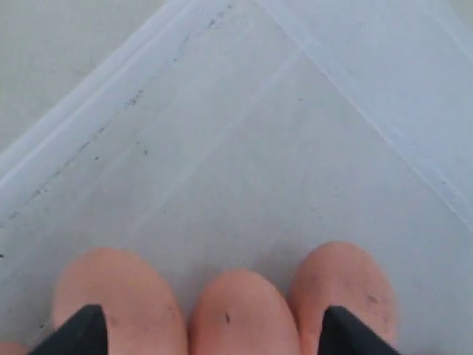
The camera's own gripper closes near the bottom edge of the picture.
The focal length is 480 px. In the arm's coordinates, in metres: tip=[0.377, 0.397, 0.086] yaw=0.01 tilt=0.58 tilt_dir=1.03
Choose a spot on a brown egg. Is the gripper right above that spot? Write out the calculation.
Brown egg: at (245, 348)
Spot straight below the gripper: (173, 322)
Gap right in the picture ~ 0.025 m
Gap up in the picture ~ -0.009 m
Picture right, in the arm's axes = (cos(yaw), sin(yaw)) = (cos(0.01), sin(0.01)) = (1.000, 0.010)
Picture up, in the arm's axes = (-sin(yaw), cos(yaw)) = (-0.010, 1.000)
Move = gap right * picture right + gap up * picture up = 0.025 * (1.000, 0.010) + (-0.009) * (-0.010, 1.000) = (0.025, -0.009) m
Target = tip + move = (0.377, 0.397) + (0.025, -0.009) = (0.402, 0.388) m
Distance to move = sqrt(0.025**2 + (-0.009)**2) = 0.027 m
Lined up (within 0.02 m)? 0.027 >= 0.02, so no
